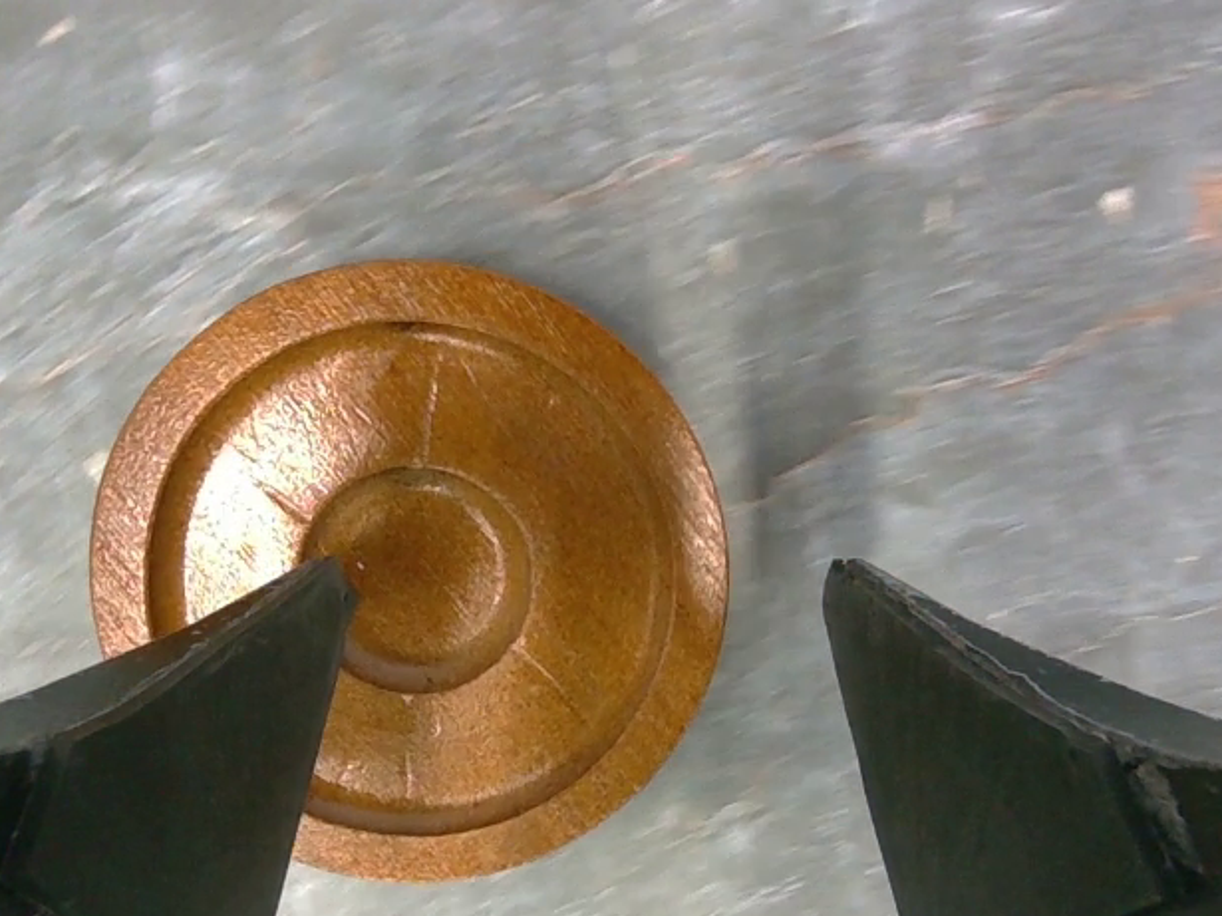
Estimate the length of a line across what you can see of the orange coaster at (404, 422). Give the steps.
Real size ≈ 10.8 cm
Opposite edges: (208, 331), (636, 790)
Size in the image = √((636 − 208)² + (790 − 331)²) = 628 px
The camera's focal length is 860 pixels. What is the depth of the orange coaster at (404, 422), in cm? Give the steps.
Depth = focal length × real size / size in the image = 860 × 10.8 / 628 = 14.8 cm
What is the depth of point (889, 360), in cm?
15.7
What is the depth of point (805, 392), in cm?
15.7
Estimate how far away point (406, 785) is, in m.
0.155
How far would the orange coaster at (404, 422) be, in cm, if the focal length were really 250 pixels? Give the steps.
Depth = focal length × real size / size in the image = 250 × 10.8 / 628 = 4.3 cm
